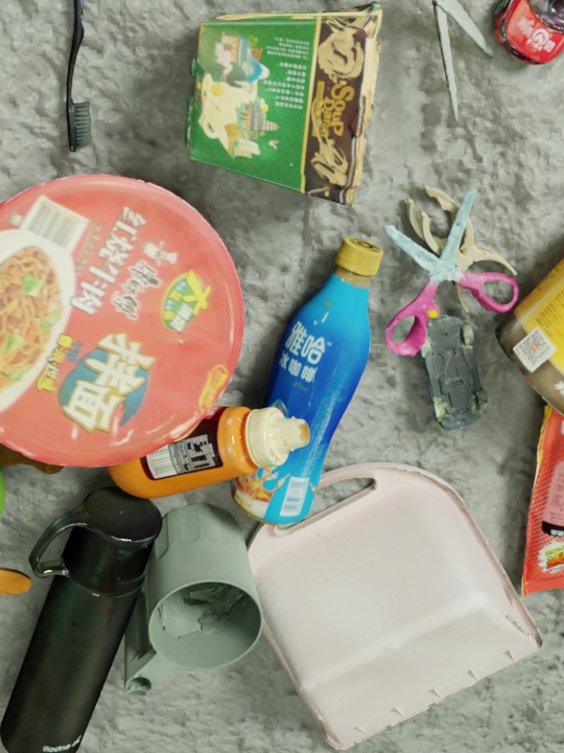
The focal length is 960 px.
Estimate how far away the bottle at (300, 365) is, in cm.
69.9
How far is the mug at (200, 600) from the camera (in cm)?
73.8
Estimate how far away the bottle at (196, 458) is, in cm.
67.7
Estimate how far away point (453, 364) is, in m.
0.72
